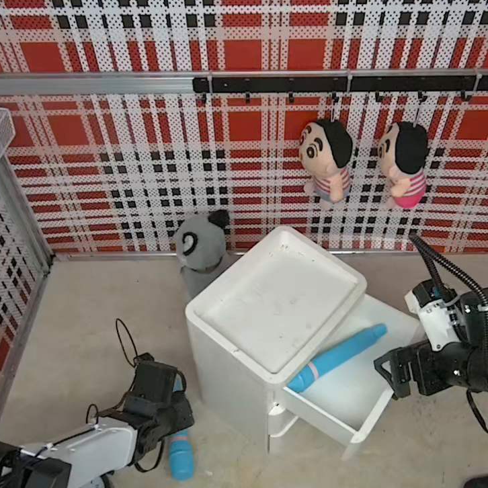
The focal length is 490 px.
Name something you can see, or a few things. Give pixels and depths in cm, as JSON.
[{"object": "plush doll pink shorts", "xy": [404, 146], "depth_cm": 95.4}, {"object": "plush doll blue shorts", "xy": [324, 144], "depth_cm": 93.1}]
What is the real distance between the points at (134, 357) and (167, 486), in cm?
23.7
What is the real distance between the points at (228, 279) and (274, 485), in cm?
37.7
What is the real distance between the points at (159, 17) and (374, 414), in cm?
74.3
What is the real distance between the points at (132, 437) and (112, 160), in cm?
66.9
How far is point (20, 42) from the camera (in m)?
0.870
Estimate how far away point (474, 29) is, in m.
0.862
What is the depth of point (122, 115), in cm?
98.3
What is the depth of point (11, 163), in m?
1.063
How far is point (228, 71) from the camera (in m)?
0.913
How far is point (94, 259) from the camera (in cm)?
127.4
